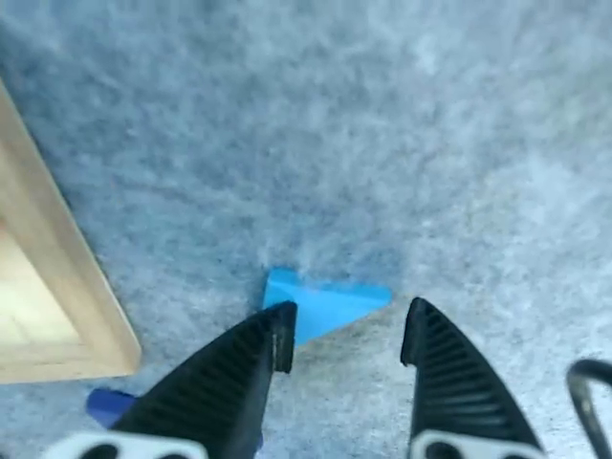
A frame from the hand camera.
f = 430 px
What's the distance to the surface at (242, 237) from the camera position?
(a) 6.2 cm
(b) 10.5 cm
(b)
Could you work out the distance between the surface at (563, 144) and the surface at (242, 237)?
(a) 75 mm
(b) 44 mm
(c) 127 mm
(a)
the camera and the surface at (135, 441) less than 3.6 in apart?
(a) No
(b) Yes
(b)
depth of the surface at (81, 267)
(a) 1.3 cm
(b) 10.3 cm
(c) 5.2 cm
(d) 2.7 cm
(b)
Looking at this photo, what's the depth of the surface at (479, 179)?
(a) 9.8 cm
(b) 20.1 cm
(a)
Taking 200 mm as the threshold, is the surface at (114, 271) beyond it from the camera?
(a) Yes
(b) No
(b)
